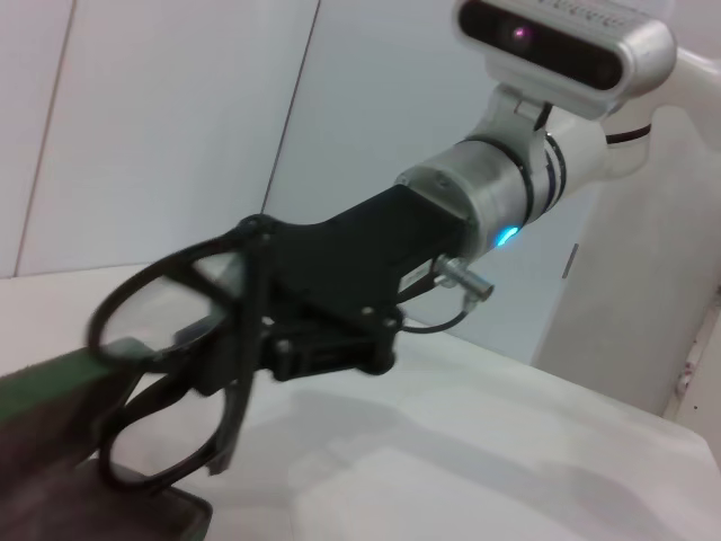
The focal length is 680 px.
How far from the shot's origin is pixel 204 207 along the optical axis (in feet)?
2.584

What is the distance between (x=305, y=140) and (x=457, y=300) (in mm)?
286

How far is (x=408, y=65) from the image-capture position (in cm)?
83.8

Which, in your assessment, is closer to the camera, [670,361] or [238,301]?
[238,301]

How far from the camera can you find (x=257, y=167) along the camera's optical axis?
2.862ft

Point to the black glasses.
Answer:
(170,361)

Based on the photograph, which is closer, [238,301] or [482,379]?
[238,301]

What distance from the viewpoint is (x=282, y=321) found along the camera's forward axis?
28.1 cm

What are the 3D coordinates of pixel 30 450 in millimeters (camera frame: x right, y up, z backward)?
(-123, -67, -264)

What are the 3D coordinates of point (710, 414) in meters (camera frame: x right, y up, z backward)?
(0.863, -0.340, -1.675)

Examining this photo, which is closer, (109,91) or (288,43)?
(109,91)

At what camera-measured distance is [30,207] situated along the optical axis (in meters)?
0.546

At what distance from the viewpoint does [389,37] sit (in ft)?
2.771

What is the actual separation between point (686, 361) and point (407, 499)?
1.527 metres

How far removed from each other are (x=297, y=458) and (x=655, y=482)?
318mm

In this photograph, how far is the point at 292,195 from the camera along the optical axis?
905 millimetres

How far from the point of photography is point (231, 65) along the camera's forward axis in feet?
2.420

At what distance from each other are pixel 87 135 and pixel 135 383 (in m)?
0.334
